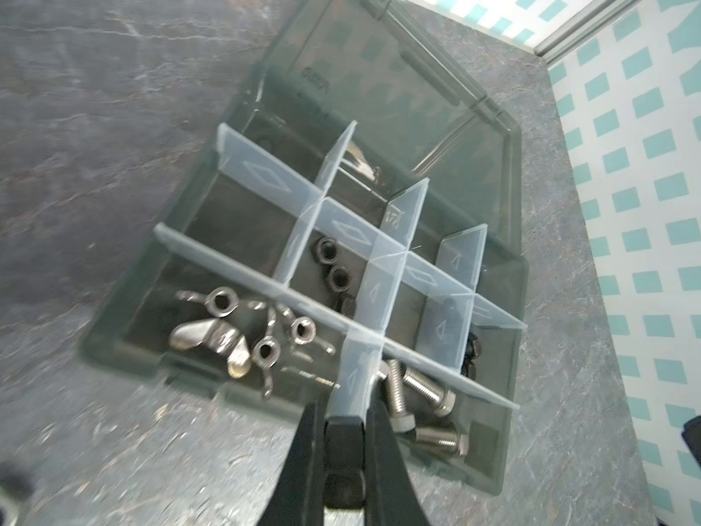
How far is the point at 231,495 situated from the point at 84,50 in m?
0.293

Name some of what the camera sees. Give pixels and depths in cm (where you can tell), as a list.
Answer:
- organiser box (122,360)
- divider (354,364): 21.4 cm

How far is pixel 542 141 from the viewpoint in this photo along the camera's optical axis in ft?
1.485

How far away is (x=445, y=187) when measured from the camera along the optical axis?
0.332 m

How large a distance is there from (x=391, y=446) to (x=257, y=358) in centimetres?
14.2

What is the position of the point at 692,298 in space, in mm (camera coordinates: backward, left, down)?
(-414, -468, 45)

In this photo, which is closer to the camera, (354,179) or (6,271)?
(6,271)

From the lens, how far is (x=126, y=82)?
7.81 inches

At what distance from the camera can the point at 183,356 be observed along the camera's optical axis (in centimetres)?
18.2

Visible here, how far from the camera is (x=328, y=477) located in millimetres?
69

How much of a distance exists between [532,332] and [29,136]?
484 millimetres

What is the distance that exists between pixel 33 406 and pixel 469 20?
0.623 m

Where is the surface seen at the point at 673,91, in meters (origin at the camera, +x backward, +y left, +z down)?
(-0.409, -0.446, -0.222)

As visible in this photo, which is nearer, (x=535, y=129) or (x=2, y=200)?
(x=2, y=200)

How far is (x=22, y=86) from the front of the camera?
0.563ft

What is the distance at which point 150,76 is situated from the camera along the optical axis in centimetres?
20.6

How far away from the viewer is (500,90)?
41.9cm

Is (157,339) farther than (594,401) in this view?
No
